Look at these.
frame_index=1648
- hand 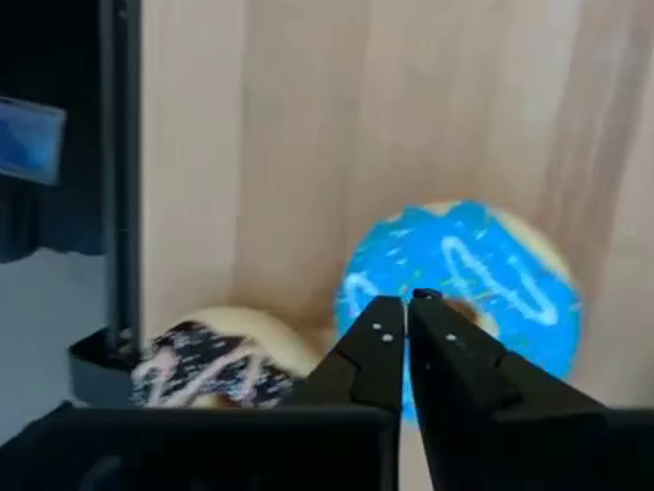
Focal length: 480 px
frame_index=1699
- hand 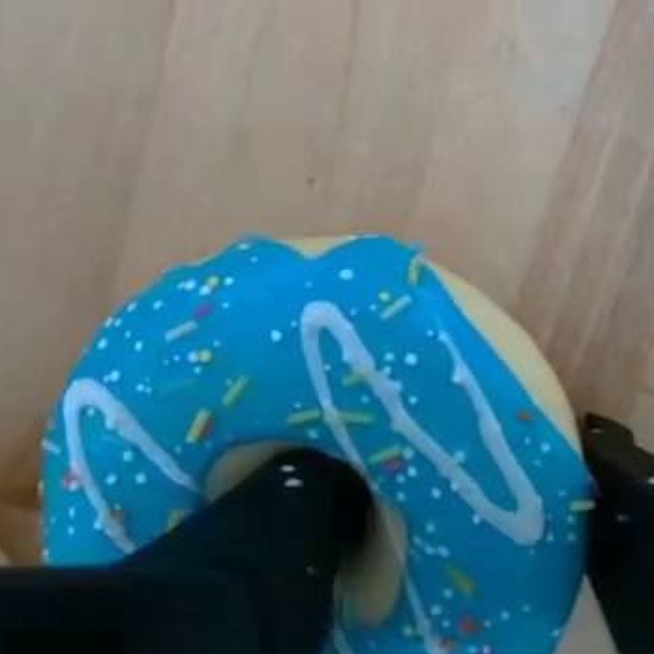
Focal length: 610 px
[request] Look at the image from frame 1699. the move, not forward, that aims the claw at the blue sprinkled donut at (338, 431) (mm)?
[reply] 18 mm left / 16 mm up
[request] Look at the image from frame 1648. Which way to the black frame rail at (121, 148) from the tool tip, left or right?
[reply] Left
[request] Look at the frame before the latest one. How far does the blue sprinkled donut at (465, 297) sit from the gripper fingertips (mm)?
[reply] 47 mm
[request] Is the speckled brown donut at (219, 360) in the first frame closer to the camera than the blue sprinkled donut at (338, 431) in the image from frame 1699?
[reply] No
